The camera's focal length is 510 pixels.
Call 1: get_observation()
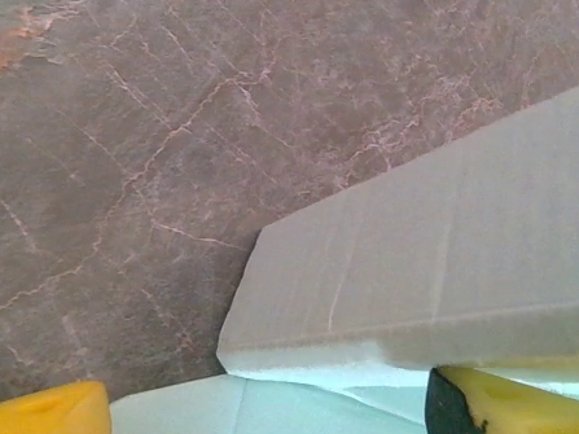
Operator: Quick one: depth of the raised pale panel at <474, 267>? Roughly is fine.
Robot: Roughly 8 centimeters.
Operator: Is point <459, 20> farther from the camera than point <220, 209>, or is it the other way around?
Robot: Point <459, 20>.
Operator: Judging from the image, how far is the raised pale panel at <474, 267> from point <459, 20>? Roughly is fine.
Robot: Roughly 21 centimeters.
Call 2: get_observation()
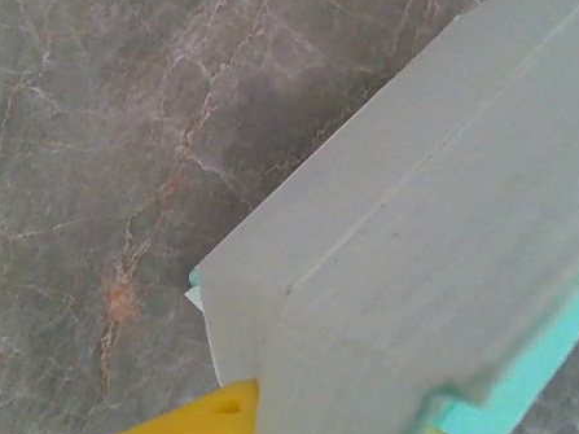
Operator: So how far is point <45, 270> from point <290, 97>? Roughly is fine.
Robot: Roughly 12 centimeters.
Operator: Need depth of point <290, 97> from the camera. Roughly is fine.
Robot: Roughly 22 centimeters.
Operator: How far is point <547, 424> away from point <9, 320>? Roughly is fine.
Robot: Roughly 25 centimeters.
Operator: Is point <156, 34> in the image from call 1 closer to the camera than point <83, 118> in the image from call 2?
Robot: Yep.
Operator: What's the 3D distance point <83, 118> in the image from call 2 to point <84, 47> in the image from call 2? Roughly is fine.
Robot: Roughly 3 centimeters.
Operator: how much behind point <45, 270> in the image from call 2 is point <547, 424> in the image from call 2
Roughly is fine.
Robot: Roughly 8 centimeters.
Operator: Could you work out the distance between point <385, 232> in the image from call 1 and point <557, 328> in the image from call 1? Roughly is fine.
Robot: Roughly 4 centimeters.
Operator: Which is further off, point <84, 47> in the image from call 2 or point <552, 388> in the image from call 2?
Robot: Point <552, 388> in the image from call 2.
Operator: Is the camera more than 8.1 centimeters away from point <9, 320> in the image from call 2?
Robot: Yep.
